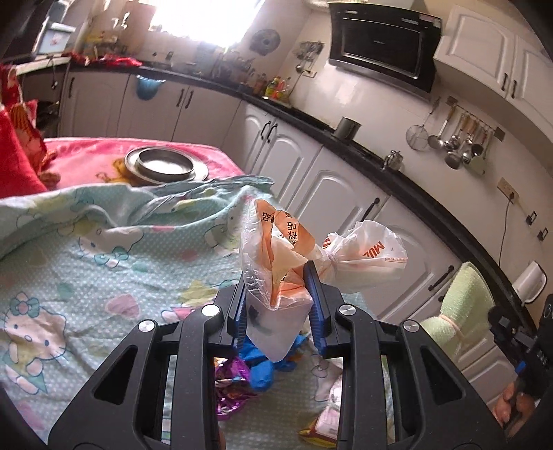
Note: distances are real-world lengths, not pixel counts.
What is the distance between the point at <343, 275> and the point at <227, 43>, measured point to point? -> roughly 2113mm
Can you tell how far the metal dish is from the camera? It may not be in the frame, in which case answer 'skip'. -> Roughly 430mm from the viewpoint.
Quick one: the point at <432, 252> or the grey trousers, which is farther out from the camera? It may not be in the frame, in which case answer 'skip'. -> skip
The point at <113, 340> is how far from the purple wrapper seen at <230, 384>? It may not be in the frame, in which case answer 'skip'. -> Approximately 120mm.
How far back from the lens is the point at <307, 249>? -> It's 122mm away.
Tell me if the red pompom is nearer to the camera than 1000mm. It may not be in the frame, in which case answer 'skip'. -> skip
